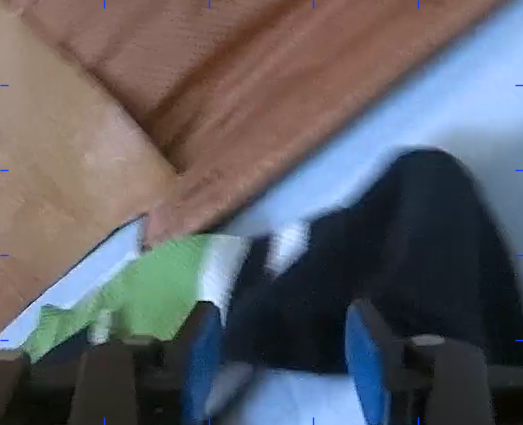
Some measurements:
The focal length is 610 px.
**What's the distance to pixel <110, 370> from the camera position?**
8.4 cm

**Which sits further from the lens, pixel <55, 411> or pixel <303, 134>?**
pixel <303, 134>

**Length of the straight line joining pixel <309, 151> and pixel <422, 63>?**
9.3 cm

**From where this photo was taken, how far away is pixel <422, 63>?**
37.3 cm

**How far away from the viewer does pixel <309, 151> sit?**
38.7 cm

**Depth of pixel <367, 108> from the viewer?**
38.2 cm

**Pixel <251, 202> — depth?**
40.0 cm

